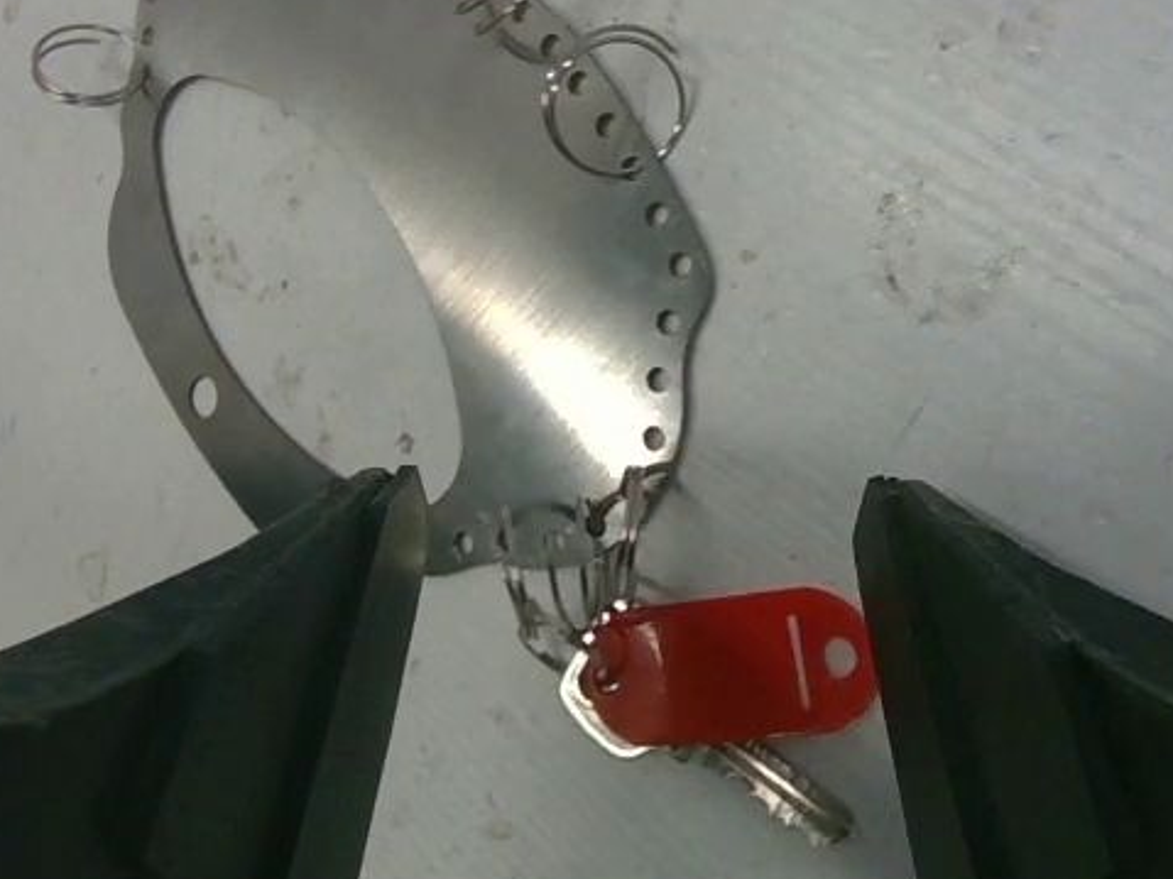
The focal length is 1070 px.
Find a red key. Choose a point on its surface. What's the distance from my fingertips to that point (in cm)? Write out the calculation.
Where the fingertips would meet: at (639, 496), depth ≈ 14.9 cm
Red key: at (735, 667), depth ≈ 16.7 cm
Ahead = object depth − fingertip depth = 16.7 − 14.9 = 1.8 cm
Right of the fingertips ≈ 1.5 cm
Down from the fingertips ≈ 2.9 cm
Total distance = √(ahead² + right² + down²) = √(1.8² + 1.5² + 2.9²) = 3.7 cm
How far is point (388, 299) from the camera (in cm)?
20.6
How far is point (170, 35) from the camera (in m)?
0.237
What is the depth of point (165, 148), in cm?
23.7
